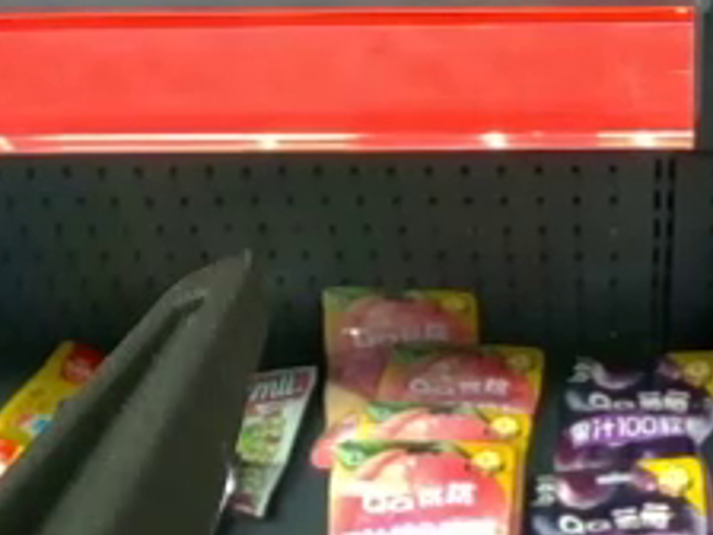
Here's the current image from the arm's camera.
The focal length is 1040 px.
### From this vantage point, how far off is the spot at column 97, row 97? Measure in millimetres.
About 331 mm.

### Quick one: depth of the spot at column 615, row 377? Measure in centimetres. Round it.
It's about 70 cm away.

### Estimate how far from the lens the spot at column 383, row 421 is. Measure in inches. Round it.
Its depth is about 27 in.

